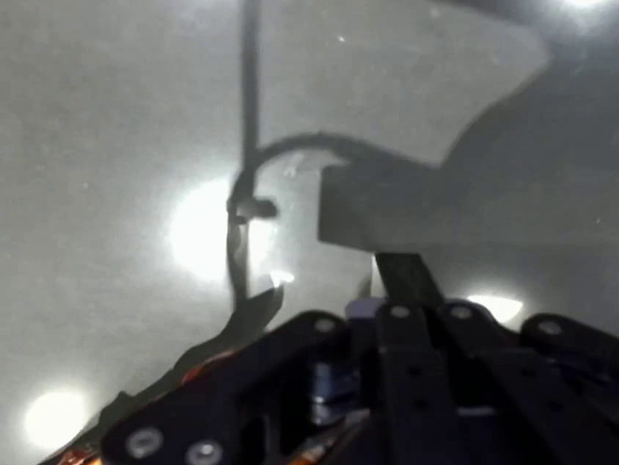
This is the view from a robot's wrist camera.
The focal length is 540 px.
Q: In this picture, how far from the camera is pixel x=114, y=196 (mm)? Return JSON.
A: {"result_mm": 215}
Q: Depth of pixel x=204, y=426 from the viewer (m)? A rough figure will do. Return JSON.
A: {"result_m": 0.09}
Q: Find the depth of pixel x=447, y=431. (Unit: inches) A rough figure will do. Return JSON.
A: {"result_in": 3}
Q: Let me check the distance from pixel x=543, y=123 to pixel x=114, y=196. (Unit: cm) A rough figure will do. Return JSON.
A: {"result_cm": 17}
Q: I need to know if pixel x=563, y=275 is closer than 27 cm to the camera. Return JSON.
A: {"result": true}
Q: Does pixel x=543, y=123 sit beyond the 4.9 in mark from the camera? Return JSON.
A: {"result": true}
